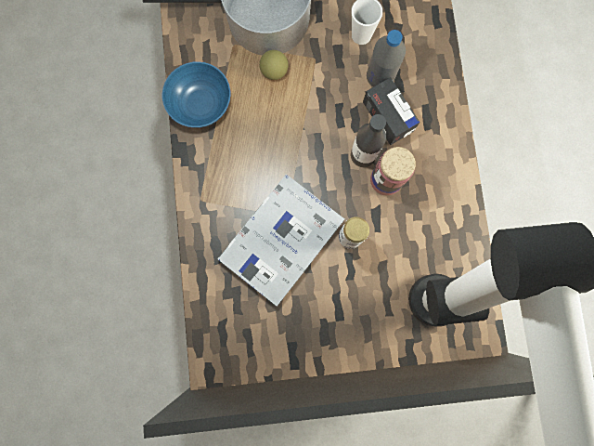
What distance is the jar at 393,171 from the camera at? Answer in m.
Answer:
1.07 meters
Less than 0.6 meters between the lens and the ball at 273,64?
Answer:
no
Is it more than 0.6 meters from the camera to the book at 281,240?
Answer:
yes
What's the depth of the box at 392,110 in this frame? Answer in m.
Answer:
1.18 meters
From where this photo was taken, how far away is the spot at 584,55? Answer in m.
Answer:
1.92 meters
